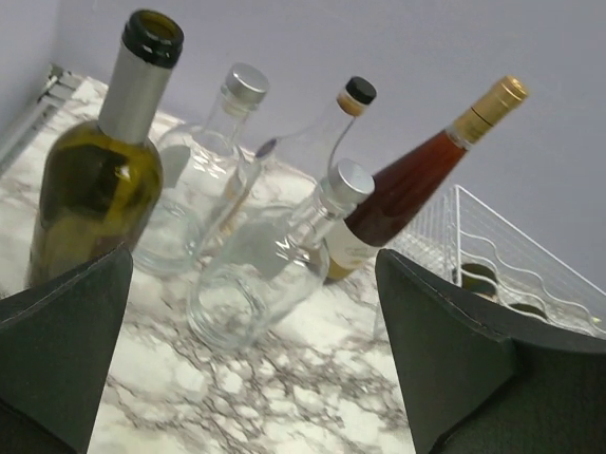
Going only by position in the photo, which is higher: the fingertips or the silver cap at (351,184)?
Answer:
The silver cap at (351,184).
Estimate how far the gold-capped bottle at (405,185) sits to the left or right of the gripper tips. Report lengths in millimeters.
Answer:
150mm to the right.
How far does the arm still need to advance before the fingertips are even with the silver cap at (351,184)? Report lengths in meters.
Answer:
About 0.119m.
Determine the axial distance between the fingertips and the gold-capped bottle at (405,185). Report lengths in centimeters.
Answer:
About 21.8cm.
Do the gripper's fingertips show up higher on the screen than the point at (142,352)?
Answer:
Yes.
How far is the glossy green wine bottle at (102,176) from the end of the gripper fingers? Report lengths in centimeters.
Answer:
About 13.8cm.
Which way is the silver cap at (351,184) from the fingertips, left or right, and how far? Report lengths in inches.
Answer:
2.5in to the right.
